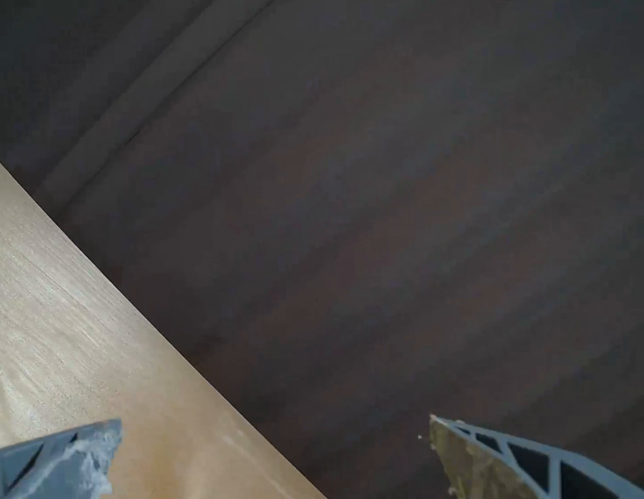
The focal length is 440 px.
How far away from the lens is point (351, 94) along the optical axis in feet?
2.772

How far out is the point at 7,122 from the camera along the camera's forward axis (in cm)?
83.2

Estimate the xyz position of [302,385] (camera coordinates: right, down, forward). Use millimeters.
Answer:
(-41, 311, 982)

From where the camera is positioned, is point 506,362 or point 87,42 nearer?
point 87,42

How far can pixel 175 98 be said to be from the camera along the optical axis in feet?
2.742

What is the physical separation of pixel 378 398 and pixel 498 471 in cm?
96.0

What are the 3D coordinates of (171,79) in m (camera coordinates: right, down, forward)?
(-0.285, -0.331, 0.826)

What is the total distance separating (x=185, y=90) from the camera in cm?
83.3

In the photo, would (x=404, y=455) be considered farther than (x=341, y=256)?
Yes

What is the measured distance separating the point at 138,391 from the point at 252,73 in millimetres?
687

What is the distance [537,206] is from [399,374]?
45.9cm

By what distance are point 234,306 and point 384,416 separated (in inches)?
17.36

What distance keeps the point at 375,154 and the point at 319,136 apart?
0.114 m

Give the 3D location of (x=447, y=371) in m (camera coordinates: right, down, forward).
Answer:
(0.288, 0.272, 0.971)

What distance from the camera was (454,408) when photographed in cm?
99.3

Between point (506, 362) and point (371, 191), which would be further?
point (506, 362)

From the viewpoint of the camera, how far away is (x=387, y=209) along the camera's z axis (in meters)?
0.893

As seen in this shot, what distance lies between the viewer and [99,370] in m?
0.283

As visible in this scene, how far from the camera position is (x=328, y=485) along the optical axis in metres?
1.049

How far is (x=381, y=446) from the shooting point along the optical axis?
1.017 metres

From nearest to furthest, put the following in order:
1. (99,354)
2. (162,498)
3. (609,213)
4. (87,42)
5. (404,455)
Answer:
(162,498) < (99,354) < (87,42) < (609,213) < (404,455)

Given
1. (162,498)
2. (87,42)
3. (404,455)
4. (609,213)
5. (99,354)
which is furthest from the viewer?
(404,455)

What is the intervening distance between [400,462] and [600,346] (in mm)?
542
